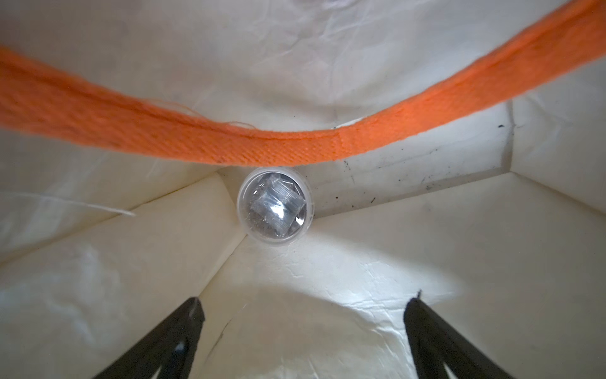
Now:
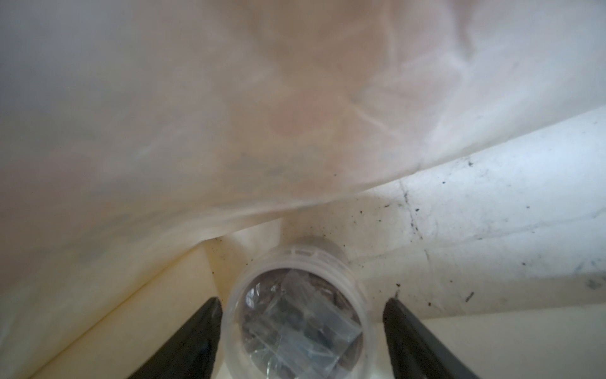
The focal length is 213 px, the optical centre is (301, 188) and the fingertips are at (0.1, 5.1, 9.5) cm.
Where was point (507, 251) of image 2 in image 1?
[392, 174]
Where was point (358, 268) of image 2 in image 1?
[314, 190]
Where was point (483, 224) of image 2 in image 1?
[381, 159]
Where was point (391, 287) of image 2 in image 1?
[333, 199]
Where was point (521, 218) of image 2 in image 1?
[399, 155]
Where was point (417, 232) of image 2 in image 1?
[347, 166]
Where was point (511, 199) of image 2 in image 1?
[394, 145]
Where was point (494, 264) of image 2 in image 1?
[385, 181]
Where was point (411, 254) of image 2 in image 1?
[344, 179]
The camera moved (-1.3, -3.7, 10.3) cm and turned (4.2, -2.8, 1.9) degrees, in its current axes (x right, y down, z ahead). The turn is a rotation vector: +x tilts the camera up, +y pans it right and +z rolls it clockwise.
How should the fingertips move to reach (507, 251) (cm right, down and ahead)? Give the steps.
Match in image 1: (392, 174)
Lens distortion: small
With the camera's turn undone = (392, 174) rotated by (-4.2, 2.8, -1.9) degrees = (404, 186)
Parallax in x = 404 - 507 = -103 px
Pixels from centre = 404 - 301 = 103 px
Depth = (focal length * move right - pixels from centre * move ahead) / parallax = (213 * (-1.3) - 103 * 10.3) / (-103) = (-276.9 - 1060.9) / (-103) = -1337.8 / (-103) = 13.0 cm
Right of the camera: about 12.7 cm
Down from the camera: about 3.6 cm
From the fingertips = (right, down, depth) - fingertips = (12.7, 3.6, 13.0) - (0.1, 5.1, 9.5) = (12.6, -1.5, 3.5) cm
Would the fingertips close on that exact spot? no
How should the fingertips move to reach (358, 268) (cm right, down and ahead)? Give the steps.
Match in image 1: (314, 190)
Lens distortion: small, but non-square pixels can throw off triangulation
Estimated depth: about 15.4 cm
Right of the camera: about 4.1 cm
Down from the camera: about 5.4 cm
From the fingertips = (right, down, depth) - fingertips = (4.1, 5.4, 15.4) - (0.1, 5.1, 9.5) = (4.0, 0.3, 5.9) cm
Would the fingertips close on that exact spot? no
